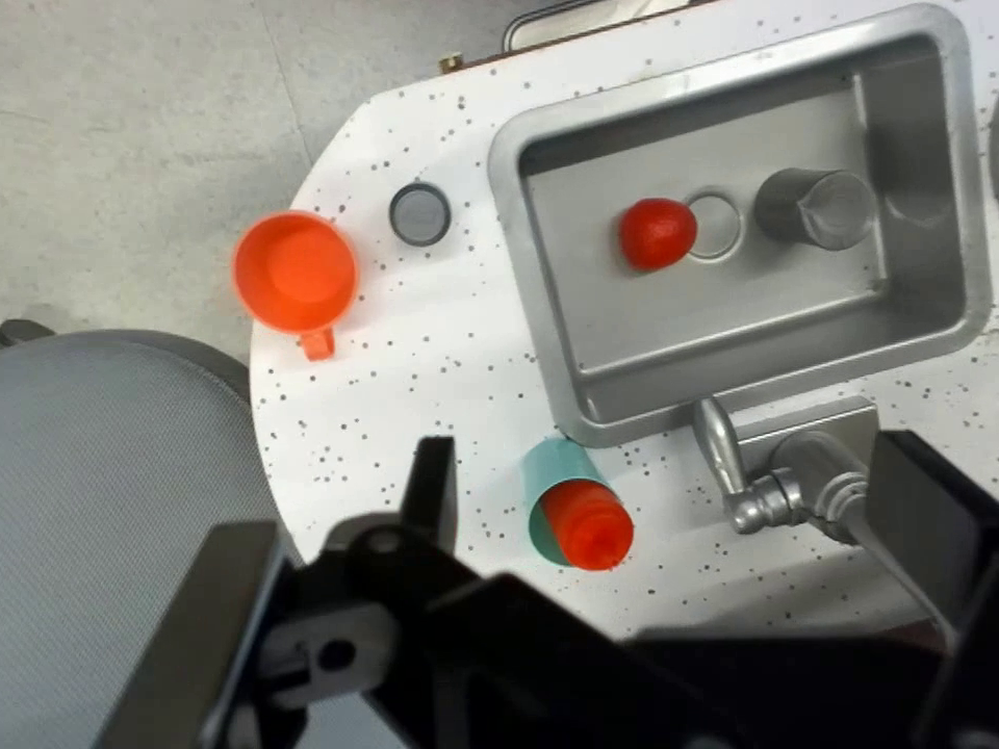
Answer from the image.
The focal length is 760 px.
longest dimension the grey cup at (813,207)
6.8cm
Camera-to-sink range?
42.2cm
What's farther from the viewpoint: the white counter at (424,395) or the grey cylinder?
the white counter
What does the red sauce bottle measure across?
3.4cm
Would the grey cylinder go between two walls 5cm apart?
yep
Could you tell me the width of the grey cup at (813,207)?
4.2cm
